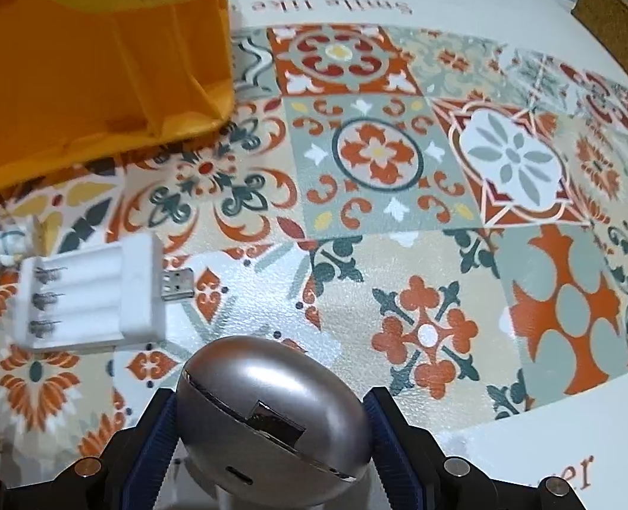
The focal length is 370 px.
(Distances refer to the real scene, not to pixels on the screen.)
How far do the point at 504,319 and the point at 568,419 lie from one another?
0.210 ft

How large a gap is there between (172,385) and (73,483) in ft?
0.265

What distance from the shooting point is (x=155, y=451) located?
0.079 m

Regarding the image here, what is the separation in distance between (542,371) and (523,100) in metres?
0.205

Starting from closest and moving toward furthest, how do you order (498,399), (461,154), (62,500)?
(62,500) → (498,399) → (461,154)

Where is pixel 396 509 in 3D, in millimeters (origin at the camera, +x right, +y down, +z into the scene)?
(23, 62, 74)

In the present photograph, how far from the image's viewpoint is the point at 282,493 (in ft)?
0.301

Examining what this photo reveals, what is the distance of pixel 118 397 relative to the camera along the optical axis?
0.431 feet

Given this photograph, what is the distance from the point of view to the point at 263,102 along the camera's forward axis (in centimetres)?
20.9

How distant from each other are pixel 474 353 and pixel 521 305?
1.52 inches

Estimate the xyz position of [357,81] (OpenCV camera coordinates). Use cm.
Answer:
(3.1, -11.5, 22.4)

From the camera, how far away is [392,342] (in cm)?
15.0

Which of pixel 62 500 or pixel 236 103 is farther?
pixel 236 103

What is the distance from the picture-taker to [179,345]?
0.143 meters

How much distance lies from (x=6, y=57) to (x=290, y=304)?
0.178 metres

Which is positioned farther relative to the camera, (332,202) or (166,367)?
(332,202)

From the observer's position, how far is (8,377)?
0.421ft

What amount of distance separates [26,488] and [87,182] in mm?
174

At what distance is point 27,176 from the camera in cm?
16.4

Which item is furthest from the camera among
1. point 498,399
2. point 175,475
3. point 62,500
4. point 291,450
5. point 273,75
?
point 273,75

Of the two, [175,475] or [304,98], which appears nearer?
[175,475]

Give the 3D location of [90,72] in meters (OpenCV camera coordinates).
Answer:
(-0.102, -0.092, 0.136)

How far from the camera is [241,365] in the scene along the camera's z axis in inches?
3.70
